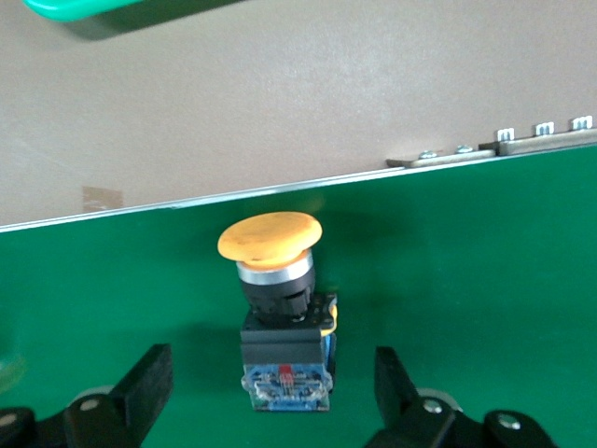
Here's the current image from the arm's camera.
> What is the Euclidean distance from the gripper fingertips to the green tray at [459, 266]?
About 0.089 m straight-line.
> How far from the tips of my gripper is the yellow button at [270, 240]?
approx 0.062 m
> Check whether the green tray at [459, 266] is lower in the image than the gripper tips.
No.
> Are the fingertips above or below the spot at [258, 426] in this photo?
In the photo, the fingertips are above the spot at [258, 426].
